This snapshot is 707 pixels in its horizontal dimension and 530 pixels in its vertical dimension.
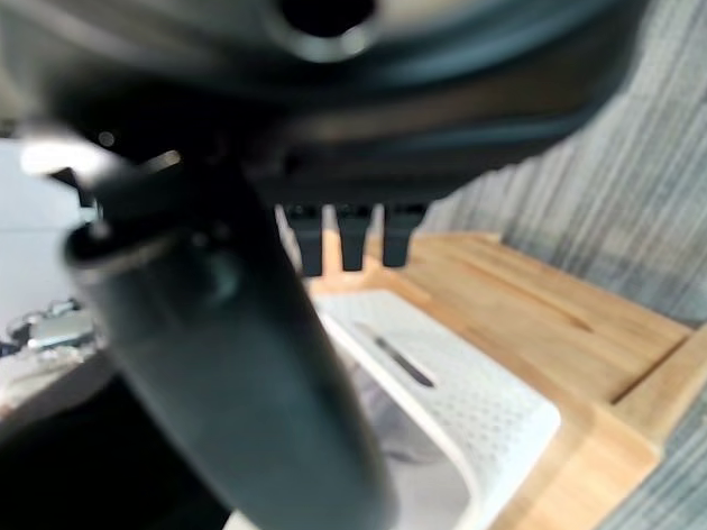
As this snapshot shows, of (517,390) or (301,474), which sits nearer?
(301,474)

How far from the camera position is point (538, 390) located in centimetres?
27.2

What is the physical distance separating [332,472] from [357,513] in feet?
0.042

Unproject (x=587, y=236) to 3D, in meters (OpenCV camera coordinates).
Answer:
(0.445, -0.054, 0.646)

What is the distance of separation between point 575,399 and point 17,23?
1.058 feet

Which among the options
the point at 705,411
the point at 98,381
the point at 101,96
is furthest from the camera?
the point at 705,411

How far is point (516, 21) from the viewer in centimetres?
4.4

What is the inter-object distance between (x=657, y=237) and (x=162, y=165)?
743mm

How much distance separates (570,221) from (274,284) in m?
0.760

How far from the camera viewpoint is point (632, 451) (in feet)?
0.760

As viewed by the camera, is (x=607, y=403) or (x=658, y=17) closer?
(x=607, y=403)

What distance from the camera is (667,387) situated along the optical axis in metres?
0.291

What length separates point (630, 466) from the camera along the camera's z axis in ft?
0.769

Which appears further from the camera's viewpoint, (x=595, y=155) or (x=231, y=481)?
(x=595, y=155)

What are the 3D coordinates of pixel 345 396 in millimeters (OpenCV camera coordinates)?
(-2, 25, 63)

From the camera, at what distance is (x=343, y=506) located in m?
0.066

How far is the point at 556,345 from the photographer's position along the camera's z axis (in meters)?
0.323

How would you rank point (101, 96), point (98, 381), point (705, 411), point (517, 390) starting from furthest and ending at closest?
point (705, 411)
point (517, 390)
point (98, 381)
point (101, 96)

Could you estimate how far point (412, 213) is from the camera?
0.473ft

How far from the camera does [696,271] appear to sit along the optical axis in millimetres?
529

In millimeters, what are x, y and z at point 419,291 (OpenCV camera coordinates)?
(72, 29, 368)

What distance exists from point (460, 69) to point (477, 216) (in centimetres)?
82.1

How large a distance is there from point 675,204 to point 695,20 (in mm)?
279
